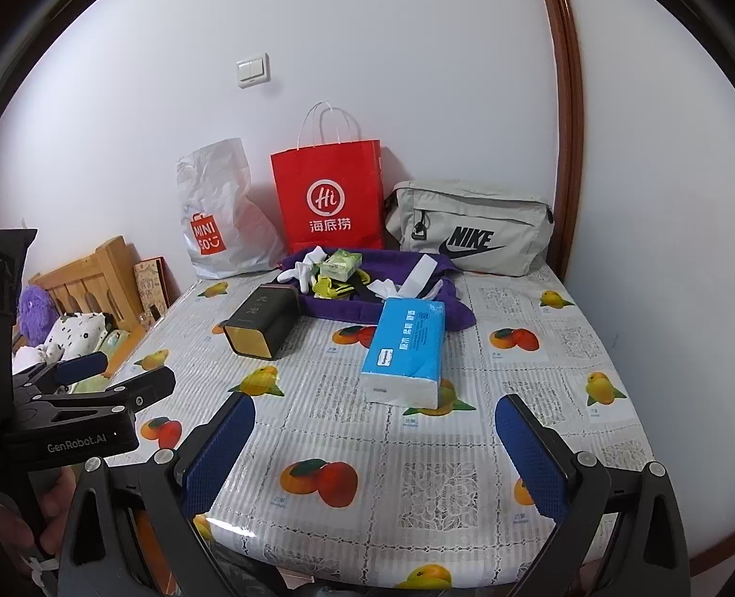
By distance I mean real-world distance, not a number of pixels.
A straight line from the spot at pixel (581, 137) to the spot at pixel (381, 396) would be 76.5 cm long.
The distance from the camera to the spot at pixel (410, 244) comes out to 62.4 cm.
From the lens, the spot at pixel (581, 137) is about 50.6 cm away.
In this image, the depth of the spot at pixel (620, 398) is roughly 27.8 cm.
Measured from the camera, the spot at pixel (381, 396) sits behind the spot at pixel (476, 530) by 14.1 cm.
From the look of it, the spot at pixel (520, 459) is 8.2 cm from the camera.
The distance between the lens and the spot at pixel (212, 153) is 49.4 cm.
